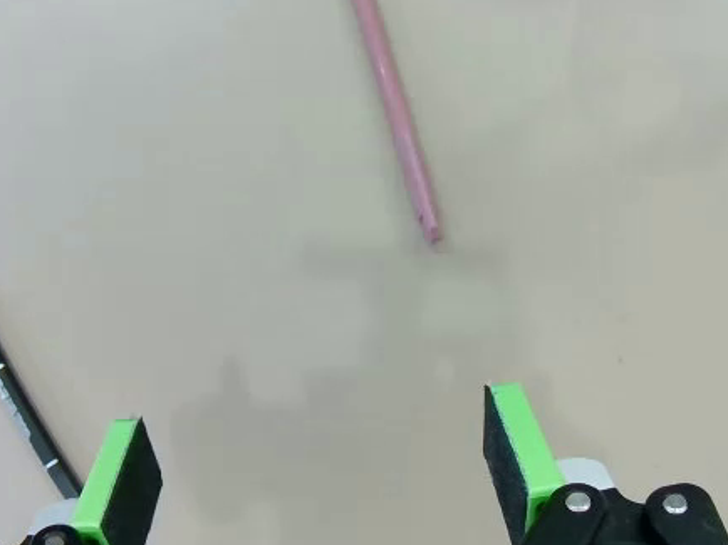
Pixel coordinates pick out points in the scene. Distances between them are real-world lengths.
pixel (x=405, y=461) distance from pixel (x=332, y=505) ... 1.4 inches
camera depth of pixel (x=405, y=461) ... 9.7 inches
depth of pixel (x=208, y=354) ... 10.1 inches
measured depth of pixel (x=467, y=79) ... 10.0 inches
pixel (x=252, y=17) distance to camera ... 10.3 inches
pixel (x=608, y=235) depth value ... 9.7 inches
